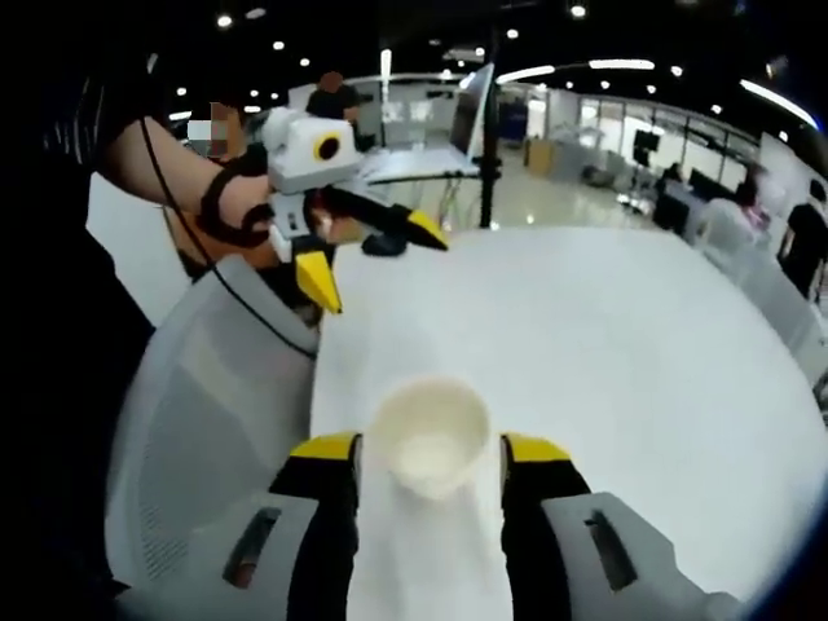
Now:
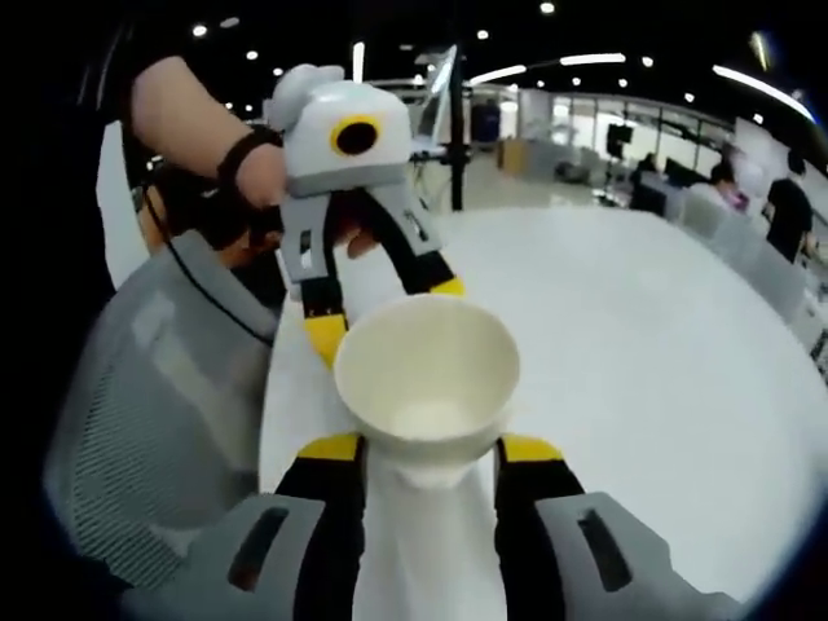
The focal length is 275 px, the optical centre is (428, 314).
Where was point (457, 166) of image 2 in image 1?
[487, 180]
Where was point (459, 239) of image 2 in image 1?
[487, 261]
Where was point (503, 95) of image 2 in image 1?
[532, 93]
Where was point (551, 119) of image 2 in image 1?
[579, 121]
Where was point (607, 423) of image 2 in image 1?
[600, 449]
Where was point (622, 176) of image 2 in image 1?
[647, 183]
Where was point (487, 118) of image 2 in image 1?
[514, 116]
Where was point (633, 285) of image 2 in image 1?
[644, 316]
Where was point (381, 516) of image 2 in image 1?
[412, 514]
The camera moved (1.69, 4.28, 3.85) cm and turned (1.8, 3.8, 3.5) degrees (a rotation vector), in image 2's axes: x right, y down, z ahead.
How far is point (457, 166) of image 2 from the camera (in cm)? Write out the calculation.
Match in image 1: (487, 180)
Lens distortion: too large to triangulate
Estimated depth ≈ 65.7 cm
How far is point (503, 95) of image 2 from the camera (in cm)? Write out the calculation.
Match in image 1: (532, 93)
Lens distortion: too large to triangulate
Estimated depth ≈ 358.2 cm
